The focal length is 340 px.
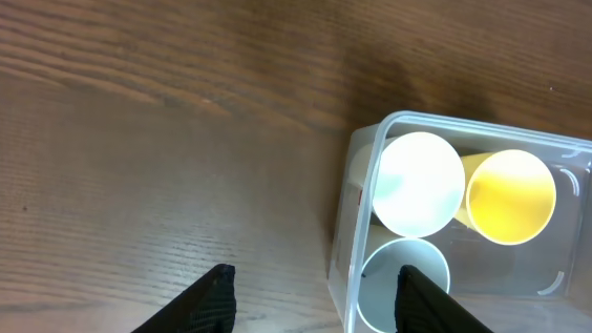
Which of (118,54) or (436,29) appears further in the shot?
(436,29)

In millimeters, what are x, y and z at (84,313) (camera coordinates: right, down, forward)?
(-185, 129, 306)

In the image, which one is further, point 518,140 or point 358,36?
point 358,36

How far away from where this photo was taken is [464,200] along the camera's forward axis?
0.263 metres

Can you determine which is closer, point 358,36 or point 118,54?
point 118,54

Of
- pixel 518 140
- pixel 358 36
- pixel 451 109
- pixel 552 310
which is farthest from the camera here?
pixel 552 310

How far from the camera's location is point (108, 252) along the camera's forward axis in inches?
11.97

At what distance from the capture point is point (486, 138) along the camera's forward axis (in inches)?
10.16

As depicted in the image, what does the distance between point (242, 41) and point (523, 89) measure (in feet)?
0.974

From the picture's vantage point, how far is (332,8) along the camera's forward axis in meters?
0.314

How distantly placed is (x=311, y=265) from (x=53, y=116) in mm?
260

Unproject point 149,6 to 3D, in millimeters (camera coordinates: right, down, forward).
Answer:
(-123, -135, 290)

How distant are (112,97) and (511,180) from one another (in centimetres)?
35.1

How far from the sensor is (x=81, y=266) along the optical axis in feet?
0.990

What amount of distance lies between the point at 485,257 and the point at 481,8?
264mm

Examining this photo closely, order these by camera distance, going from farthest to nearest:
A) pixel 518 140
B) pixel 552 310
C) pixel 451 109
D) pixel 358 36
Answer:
1. pixel 552 310
2. pixel 451 109
3. pixel 358 36
4. pixel 518 140

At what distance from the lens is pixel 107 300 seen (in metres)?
0.308

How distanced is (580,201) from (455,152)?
25.1 centimetres

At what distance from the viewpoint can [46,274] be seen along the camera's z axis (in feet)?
0.977

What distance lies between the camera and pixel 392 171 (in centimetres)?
24.7

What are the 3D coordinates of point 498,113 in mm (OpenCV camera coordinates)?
(215, -56, 350)

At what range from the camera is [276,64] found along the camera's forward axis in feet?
1.020

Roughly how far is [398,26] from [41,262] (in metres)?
0.383
